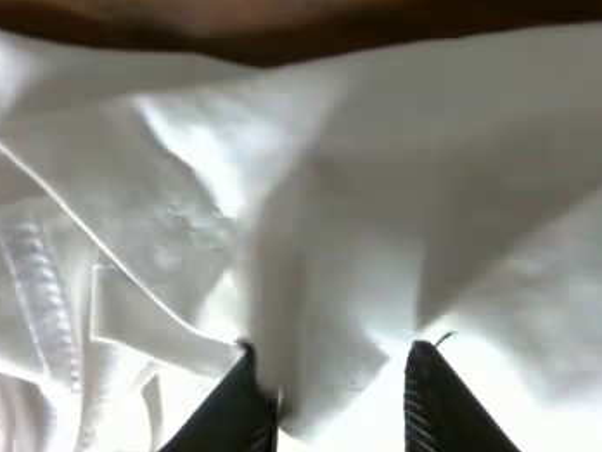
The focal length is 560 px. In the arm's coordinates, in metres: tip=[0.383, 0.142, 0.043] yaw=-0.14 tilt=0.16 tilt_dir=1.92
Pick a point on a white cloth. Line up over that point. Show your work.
White cloth: at (521, 201)
Going straight down, the gripper lands at: (352, 299)
Gap right in the picture ≈ 0.038 m
Gap up in the picture ≈ 0.019 m
Picture right, in the arm's axes = (cos(yaw), sin(yaw)) = (cos(-0.14), sin(-0.14)) = (0.990, -0.140)
Picture up, in the arm's axes = (-sin(yaw), cos(yaw)) = (0.140, 0.990)
Move = gap right × picture right + gap up × picture up = 0.038 × (0.990, -0.140) + 0.019 × (0.140, 0.990) = (0.040, 0.013) m
Goal = tip + move = (0.383, 0.142) + (0.040, 0.013) = (0.423, 0.155) m
Length of the move = √(0.040² + 0.013²) = 0.042 m
Lined up before the move (within 0.02 m)? 0.042 ≥ 0.02, so no
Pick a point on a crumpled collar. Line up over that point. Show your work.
Crumpled collar: at (19, 303)
Going straight down, the gripper lands at: (352, 299)
Gap right in the picture ≈ -0.075 m
Gap up in the picture ≈ -0.003 m
Picture right, in the arm's axes = (cos(yaw), sin(yaw)) = (cos(-0.14), sin(-0.14)) = (0.990, -0.140)
Picture up, in the arm's axes = (-sin(yaw), cos(yaw)) = (0.140, 0.990)
Move = gap right × picture right + gap up × picture up = -0.075 × (0.990, -0.140) + (-0.003) × (0.140, 0.990) = (-0.075, 0.008) m
Goal = tip + move = (0.383, 0.142) + (-0.075, 0.008) = (0.308, 0.150) m
Length of the move = √((-0.075)² + 0.008²) = 0.075 m
Lined up before the move (within 0.02 m)? 0.075 ≥ 0.02, so no
